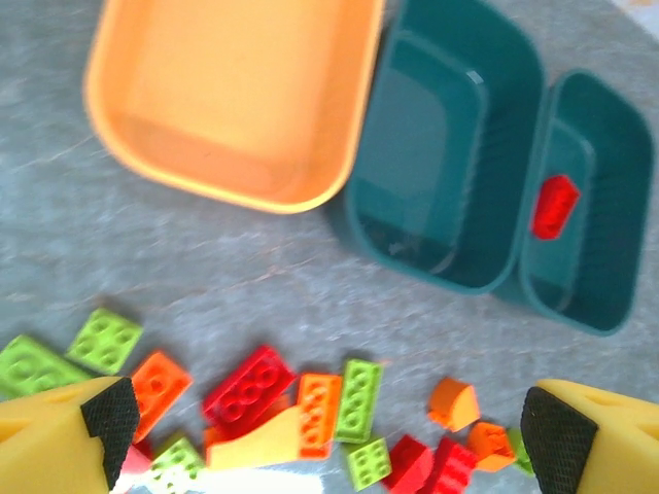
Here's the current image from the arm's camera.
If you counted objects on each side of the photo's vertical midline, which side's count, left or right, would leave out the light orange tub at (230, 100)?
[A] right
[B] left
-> [A] right
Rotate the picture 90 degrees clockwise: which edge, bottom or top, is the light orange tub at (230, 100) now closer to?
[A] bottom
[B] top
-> [B] top
